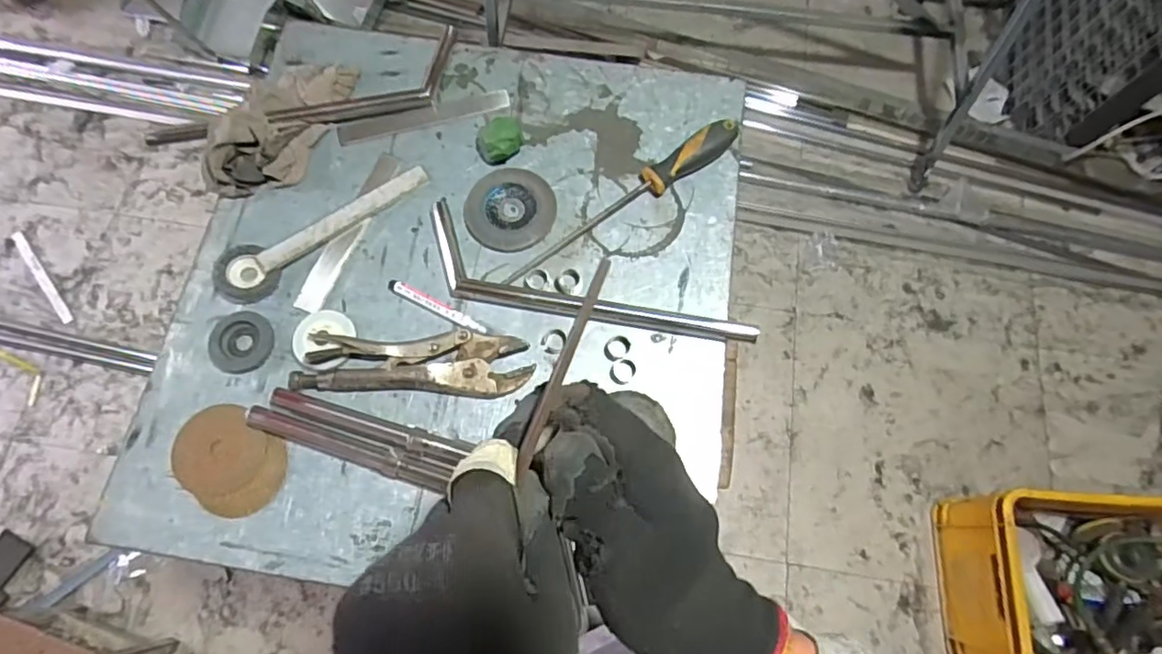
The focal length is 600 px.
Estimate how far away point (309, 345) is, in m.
0.574
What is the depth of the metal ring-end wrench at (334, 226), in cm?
62.3
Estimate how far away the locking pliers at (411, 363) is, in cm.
56.9
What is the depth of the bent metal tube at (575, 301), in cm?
60.4
